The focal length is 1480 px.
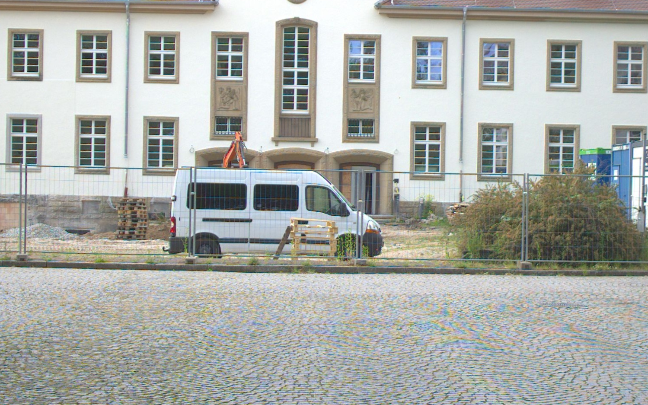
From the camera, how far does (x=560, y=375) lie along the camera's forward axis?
489 inches

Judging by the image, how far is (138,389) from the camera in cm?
1135

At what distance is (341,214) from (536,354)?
19783 millimetres

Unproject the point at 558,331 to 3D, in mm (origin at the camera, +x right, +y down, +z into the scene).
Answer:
(2621, 1431, 16503)

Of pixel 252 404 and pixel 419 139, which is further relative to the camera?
pixel 419 139

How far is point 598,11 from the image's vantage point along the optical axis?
64.7 metres

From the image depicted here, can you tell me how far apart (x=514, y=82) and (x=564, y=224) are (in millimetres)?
33700

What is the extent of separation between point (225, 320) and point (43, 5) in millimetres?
50179

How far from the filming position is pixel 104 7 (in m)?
65.0

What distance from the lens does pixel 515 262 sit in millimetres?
31323

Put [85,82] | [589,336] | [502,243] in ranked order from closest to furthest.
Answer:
[589,336]
[502,243]
[85,82]

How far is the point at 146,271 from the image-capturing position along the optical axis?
2602 cm

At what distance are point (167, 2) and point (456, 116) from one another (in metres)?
13.6

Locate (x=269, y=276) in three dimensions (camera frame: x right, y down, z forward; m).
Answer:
(-0.91, 1.23, 24.71)

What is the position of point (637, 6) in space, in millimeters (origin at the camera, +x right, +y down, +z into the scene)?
(13646, -8490, 64440)

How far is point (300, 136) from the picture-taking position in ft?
213

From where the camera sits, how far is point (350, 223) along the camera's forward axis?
110 ft

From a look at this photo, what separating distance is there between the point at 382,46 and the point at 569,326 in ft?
160

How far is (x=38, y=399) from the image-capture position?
10.8 metres

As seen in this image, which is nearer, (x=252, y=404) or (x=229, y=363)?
(x=252, y=404)

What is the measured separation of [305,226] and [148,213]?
22237mm

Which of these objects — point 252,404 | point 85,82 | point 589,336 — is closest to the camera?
point 252,404

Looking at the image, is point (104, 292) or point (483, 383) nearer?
point (483, 383)
